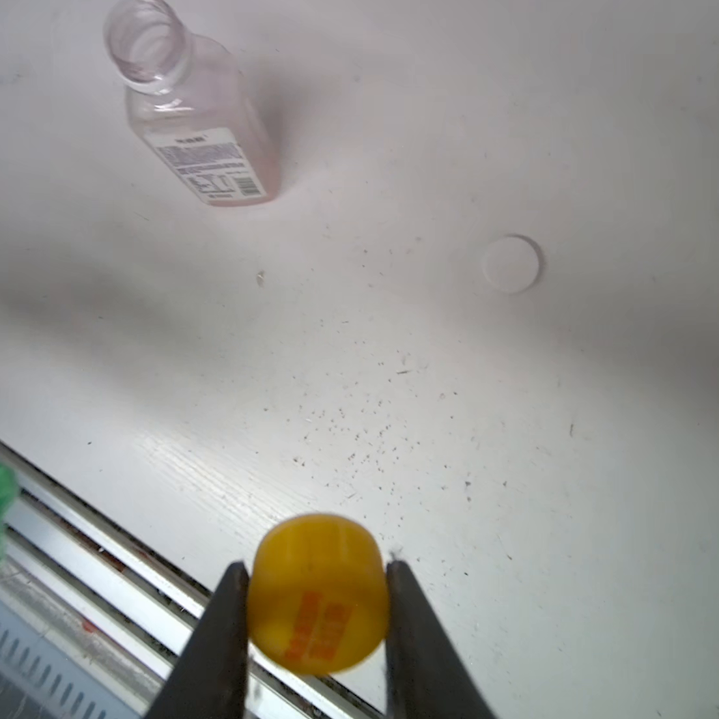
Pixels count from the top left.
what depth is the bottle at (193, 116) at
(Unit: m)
0.239 meters.
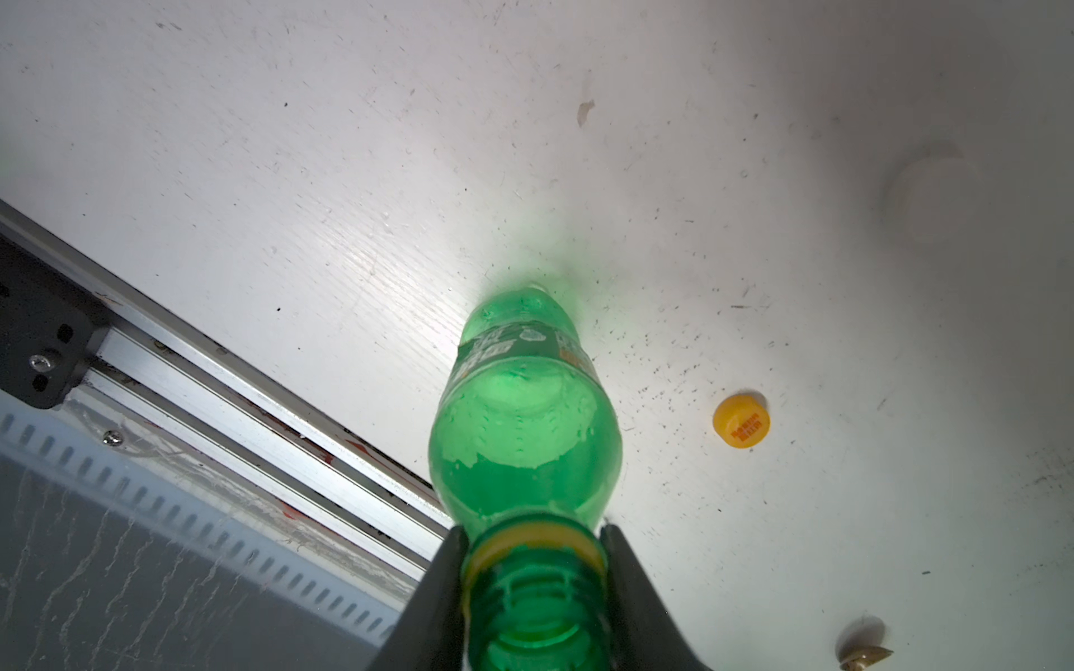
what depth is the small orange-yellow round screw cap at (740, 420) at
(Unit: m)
0.226 meters.
